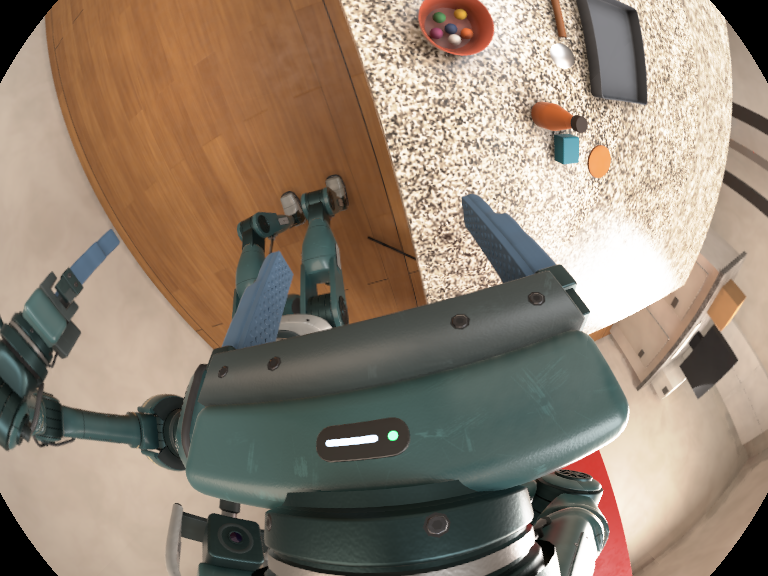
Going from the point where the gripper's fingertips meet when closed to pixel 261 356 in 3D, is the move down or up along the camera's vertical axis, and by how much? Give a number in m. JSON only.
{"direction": "down", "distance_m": 0.050}

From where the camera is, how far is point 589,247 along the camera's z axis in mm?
558

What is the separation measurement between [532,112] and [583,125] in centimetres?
11.1

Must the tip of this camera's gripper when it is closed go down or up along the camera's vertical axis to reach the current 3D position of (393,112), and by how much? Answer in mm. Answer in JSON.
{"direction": "up", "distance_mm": 250}

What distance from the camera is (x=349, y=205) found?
1.354 metres

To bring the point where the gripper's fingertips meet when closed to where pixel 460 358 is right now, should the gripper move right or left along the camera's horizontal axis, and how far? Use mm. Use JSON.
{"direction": "right", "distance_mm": 24}

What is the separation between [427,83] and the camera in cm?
32.3

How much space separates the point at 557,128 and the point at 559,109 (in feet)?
0.114

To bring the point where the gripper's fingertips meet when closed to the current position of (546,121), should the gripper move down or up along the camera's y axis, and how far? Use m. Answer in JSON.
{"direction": "up", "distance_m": 0.250}

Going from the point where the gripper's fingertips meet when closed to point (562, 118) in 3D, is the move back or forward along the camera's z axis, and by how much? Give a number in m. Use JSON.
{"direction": "forward", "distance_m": 0.137}

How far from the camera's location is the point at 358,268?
1.631 meters

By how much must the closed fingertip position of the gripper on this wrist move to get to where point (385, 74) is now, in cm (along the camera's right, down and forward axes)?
(1.0, -29.9, 16.2)

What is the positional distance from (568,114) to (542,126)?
0.069 meters

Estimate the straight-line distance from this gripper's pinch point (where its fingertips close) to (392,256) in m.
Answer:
1.454

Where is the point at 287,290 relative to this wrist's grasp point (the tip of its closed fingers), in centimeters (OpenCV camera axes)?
(-4.9, 3.2, -0.3)

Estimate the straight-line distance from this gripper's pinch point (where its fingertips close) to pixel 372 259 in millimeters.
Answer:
1455

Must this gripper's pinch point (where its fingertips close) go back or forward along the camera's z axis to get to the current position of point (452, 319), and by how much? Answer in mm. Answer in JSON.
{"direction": "back", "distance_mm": 88}

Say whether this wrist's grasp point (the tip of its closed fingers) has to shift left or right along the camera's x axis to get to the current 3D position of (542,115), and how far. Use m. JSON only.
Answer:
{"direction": "right", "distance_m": 0.276}

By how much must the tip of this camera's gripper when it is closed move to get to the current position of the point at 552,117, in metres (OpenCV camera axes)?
(0.284, -0.249, 0.153)

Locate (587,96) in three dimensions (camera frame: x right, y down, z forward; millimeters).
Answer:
(407, -383, 309)
